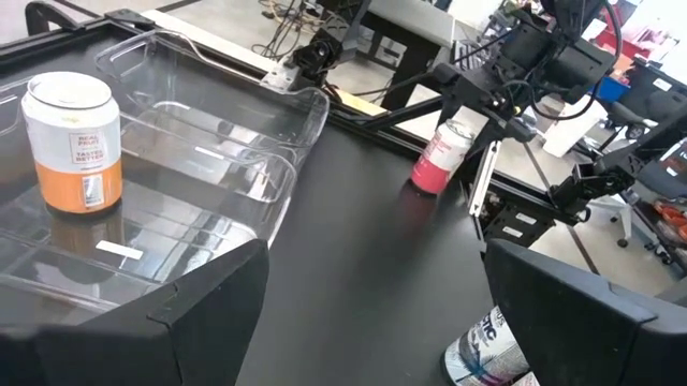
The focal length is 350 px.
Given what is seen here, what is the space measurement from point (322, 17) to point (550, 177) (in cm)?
366.2

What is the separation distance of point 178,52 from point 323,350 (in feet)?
1.514

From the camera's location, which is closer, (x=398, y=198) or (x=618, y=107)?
(x=398, y=198)

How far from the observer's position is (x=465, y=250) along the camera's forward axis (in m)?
0.549

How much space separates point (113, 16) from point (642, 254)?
4.077m

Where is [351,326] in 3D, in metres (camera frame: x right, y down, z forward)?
(0.006, 0.137, 0.366)

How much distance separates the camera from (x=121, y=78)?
42.7 centimetres

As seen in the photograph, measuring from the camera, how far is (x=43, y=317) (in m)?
0.268

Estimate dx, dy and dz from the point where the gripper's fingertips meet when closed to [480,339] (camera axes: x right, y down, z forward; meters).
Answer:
(0.120, 0.120, 0.227)

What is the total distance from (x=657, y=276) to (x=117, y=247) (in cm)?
388.8

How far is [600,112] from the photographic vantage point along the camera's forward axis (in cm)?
415.2

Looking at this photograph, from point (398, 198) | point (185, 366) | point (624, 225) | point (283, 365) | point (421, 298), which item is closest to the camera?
point (185, 366)

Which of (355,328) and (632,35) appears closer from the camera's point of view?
(355,328)

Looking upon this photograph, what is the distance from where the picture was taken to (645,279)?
2.798 metres

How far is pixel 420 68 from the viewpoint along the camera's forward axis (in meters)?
1.121

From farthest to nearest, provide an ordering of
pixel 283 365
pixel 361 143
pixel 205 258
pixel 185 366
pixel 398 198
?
1. pixel 361 143
2. pixel 398 198
3. pixel 205 258
4. pixel 283 365
5. pixel 185 366

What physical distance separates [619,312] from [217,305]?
3.09 inches

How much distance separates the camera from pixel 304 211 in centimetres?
47.0

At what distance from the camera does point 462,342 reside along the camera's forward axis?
1.173 feet

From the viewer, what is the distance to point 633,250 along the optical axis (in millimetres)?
3111

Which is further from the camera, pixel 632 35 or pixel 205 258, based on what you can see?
pixel 632 35

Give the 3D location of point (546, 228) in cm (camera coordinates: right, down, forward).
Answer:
(47.4, 7.5, 81.6)

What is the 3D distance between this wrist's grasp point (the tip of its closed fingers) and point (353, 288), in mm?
308

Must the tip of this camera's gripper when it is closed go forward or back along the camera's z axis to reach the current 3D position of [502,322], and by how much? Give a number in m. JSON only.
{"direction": "forward", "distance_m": 0.210}

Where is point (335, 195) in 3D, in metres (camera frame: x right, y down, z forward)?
(-0.016, -0.002, 0.528)

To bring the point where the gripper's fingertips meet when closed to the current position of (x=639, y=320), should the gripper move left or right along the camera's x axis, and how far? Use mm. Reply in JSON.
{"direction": "right", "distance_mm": 39}

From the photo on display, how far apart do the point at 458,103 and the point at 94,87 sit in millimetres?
496
